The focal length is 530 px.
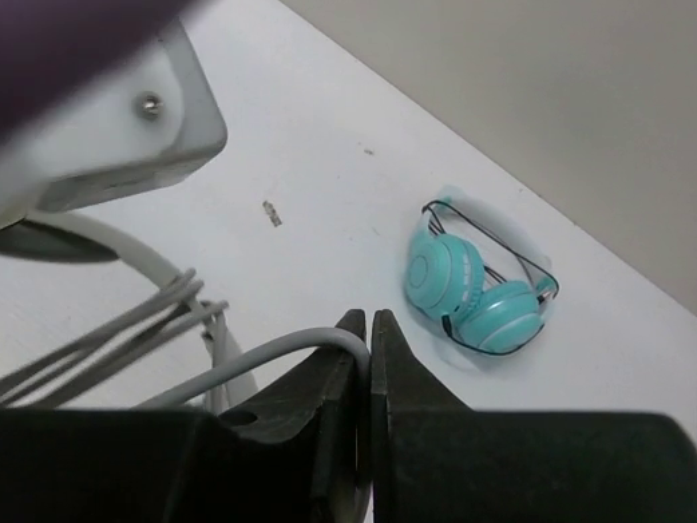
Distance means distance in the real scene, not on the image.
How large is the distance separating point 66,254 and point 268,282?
11.71 inches

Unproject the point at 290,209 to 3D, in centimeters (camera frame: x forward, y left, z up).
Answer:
(54.9, 5.9, 5.4)

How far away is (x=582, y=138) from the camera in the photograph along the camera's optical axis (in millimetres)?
632

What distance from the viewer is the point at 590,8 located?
531 millimetres

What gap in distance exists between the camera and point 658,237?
668 mm

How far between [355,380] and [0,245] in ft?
0.54

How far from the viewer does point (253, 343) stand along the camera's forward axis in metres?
0.46

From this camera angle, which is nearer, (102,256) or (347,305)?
(102,256)

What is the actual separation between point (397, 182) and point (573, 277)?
10.29 inches

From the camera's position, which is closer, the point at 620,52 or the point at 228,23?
the point at 620,52

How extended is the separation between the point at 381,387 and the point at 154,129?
0.07 m

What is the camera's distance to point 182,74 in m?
0.11

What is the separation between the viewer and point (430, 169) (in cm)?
66.4

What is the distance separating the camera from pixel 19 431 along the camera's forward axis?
35 millimetres

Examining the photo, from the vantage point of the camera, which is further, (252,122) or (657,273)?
(657,273)

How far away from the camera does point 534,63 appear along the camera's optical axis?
0.60 metres

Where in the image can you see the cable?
(277, 351)

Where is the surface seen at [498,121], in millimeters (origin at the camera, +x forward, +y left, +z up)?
(677, -198, 185)
